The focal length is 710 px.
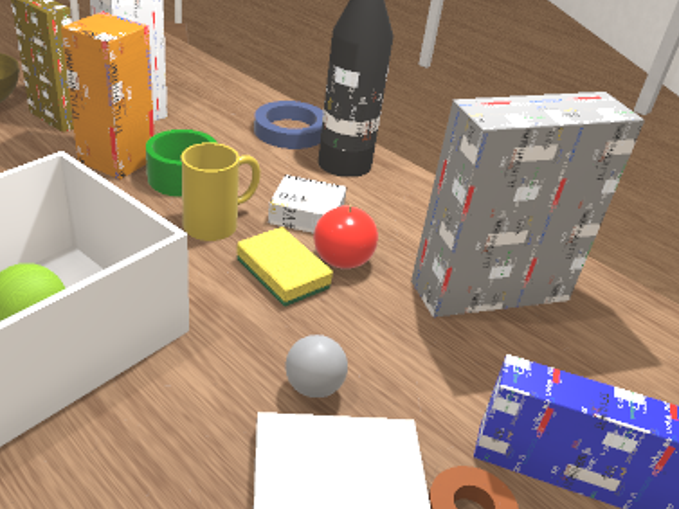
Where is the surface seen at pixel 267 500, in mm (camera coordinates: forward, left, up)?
(533, 55, -188)

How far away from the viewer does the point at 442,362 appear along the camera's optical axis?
0.709 meters

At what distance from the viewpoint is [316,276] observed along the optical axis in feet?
2.474

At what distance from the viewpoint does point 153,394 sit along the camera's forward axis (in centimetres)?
62.8

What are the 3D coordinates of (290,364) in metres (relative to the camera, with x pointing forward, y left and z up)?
(0.627, 0.043, -0.098)

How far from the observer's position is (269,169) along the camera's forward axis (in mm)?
968

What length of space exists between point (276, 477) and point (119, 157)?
1.666 feet

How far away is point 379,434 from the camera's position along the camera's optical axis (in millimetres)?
599

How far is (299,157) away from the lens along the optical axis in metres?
1.005

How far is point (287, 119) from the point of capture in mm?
1093

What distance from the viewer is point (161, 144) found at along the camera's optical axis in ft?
3.017

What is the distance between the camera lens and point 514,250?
28.95 inches

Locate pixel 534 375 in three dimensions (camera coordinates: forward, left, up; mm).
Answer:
(581, -154, -96)
